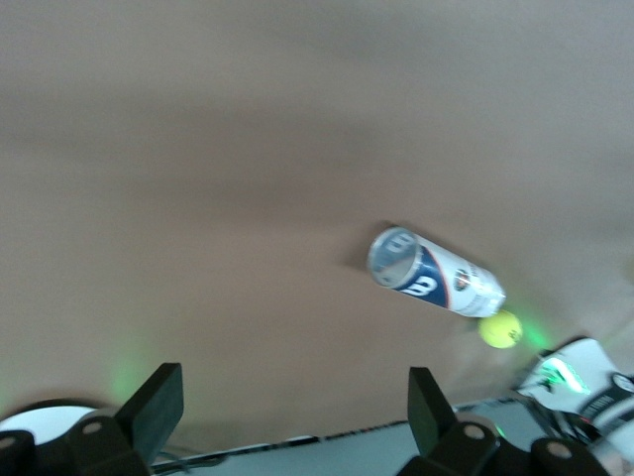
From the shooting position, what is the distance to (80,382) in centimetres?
49.6

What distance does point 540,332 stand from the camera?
816 mm

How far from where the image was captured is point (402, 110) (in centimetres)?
38.3

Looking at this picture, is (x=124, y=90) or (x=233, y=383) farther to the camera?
(x=233, y=383)

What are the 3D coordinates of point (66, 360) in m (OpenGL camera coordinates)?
(-0.309, -0.144, -0.464)

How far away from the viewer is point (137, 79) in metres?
0.298

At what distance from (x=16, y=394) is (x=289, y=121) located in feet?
1.566

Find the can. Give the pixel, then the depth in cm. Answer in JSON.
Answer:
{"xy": [435, 275], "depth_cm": 45.9}

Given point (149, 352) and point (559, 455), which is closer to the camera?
point (559, 455)

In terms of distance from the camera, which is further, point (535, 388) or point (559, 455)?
point (535, 388)

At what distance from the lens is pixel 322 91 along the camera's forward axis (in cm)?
34.8

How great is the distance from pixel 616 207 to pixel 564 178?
0.163 meters

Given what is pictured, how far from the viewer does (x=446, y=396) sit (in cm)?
88.2

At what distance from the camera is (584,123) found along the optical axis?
1.533ft

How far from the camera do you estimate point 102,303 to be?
425 millimetres

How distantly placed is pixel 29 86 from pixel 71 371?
35.5cm

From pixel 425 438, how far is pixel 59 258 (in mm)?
388

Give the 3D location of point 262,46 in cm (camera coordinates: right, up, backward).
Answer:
(-4.7, 15.9, -30.9)
